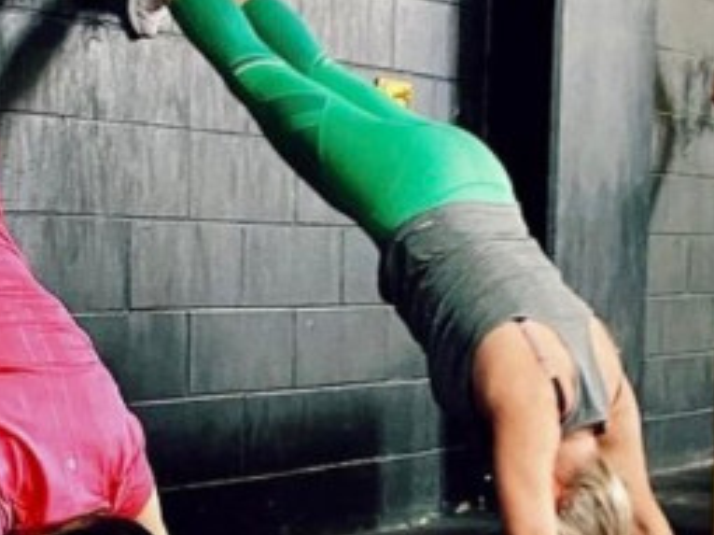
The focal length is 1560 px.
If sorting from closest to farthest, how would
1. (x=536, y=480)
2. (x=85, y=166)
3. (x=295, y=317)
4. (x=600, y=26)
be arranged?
(x=536, y=480) → (x=85, y=166) → (x=295, y=317) → (x=600, y=26)

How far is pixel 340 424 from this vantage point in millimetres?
4098

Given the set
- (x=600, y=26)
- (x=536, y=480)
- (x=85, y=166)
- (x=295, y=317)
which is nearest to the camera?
(x=536, y=480)

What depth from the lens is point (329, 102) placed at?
294 centimetres

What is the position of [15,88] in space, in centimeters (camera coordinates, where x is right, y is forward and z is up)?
(-69, 312, 36)

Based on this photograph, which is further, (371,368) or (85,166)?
(371,368)

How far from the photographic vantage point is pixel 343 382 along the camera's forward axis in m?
4.12

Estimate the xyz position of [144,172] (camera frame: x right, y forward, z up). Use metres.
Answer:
(-0.47, 3.44, 0.21)

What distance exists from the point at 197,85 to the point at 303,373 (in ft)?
2.66

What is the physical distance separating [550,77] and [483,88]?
0.68 ft

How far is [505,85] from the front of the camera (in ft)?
15.0

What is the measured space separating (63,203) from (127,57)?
1.26ft

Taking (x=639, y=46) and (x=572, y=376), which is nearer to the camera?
(x=572, y=376)

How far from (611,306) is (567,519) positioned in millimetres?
2243

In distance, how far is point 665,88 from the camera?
17.5ft

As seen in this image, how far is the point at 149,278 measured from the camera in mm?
3461

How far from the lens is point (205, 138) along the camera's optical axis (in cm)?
363

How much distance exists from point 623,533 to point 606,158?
227 cm

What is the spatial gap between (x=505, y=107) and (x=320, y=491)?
1285 millimetres

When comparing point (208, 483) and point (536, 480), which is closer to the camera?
point (536, 480)

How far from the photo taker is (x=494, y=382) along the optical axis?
2.63 meters

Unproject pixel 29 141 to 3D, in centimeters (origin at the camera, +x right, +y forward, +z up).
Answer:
(-67, 315, 26)

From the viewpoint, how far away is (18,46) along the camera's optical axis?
3.13 meters
